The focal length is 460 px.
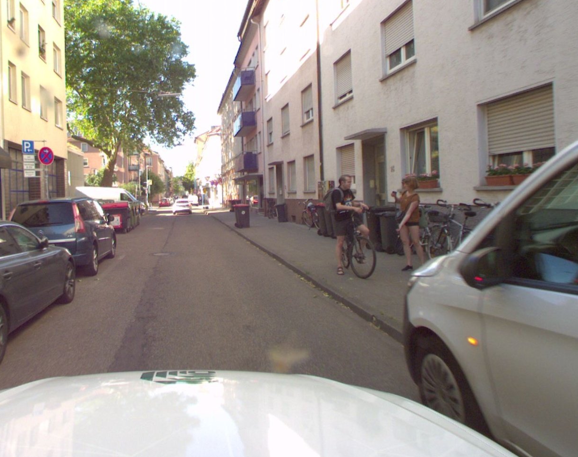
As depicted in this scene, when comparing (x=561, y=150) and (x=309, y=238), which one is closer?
(x=561, y=150)

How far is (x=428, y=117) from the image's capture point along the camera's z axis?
34.1 feet

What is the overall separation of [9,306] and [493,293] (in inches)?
162

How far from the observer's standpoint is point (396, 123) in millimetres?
11725

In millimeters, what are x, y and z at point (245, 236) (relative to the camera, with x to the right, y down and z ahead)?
(-1744, 277, 17285)

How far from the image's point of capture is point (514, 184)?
2497 millimetres

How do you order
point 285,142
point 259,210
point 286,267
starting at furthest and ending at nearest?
point 259,210, point 285,142, point 286,267

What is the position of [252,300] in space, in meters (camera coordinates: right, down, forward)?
(-0.59, 1.04, 6.94)

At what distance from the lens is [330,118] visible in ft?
53.3

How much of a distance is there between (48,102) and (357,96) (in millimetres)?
14539

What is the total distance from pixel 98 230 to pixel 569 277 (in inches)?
341

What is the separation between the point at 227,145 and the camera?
50.8 meters

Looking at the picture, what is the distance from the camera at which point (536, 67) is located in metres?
7.56

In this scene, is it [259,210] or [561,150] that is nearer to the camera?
[561,150]

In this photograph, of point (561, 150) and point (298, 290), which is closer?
point (561, 150)

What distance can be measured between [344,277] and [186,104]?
42.6m

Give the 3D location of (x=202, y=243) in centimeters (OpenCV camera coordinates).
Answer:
(-292, 50, 1493)

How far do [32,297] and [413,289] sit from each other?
13.0ft

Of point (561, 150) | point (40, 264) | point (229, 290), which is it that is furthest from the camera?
point (229, 290)

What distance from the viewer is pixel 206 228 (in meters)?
22.1

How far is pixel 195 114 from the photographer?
156 feet

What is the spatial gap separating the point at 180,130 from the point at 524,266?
47.2 m

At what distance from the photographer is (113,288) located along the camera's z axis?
24.5 feet
